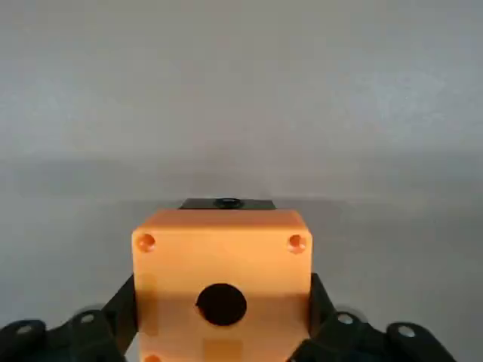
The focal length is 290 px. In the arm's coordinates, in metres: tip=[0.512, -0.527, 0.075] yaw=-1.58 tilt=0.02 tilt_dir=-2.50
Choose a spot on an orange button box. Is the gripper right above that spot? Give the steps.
Orange button box: at (222, 256)
Spot straight below the gripper: (227, 280)
Offset right in the image ≈ 0.000 m
Offset up in the image ≈ 0.025 m
Image right, in the arm's axes = (cos(yaw), sin(yaw)) = (cos(-1.58), sin(-1.58)) = (-0.009, -1.000)
Image up, in the arm's axes = (-sin(yaw), cos(yaw)) = (1.000, -0.009)
Move = offset right × image right + offset up × image up = 0.000 × (-0.009, -1.000) + 0.025 × (1.000, -0.009) = (0.025, 0.000) m
Goal = tip + move = (0.512, -0.527) + (0.025, 0.000) = (0.537, -0.527) m
Distance to move = √(0.025² + 0.000²) = 0.025 m
Lined up (within 0.02 m)? 0.025 ≥ 0.02, so no
